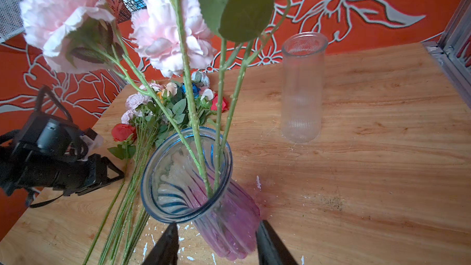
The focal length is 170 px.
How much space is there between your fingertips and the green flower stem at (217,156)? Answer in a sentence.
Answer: Measured at the fingertips, my distance to the green flower stem at (217,156) is 8.7cm.
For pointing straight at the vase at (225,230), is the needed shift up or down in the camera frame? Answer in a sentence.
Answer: Pointing the TCP at the vase at (225,230) means moving it in the image down.
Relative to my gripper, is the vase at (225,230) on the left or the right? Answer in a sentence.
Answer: The vase at (225,230) lies to the gripper's right.
